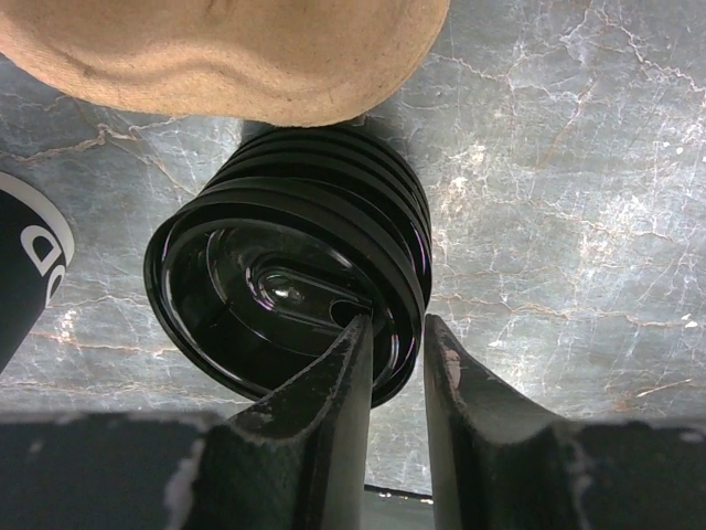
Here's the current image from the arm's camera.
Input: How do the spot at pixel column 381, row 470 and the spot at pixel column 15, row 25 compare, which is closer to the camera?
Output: spot at pixel column 15, row 25
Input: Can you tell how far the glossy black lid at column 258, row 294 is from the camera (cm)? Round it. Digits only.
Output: 17
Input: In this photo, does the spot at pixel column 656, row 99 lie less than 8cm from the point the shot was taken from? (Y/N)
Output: N
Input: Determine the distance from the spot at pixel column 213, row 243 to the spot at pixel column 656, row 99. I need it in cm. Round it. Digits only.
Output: 18
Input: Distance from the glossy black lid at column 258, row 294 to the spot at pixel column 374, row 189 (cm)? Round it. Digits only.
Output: 5
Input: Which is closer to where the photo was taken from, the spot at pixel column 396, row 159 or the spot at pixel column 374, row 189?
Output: spot at pixel column 374, row 189
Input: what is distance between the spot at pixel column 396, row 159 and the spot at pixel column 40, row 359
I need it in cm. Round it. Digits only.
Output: 23
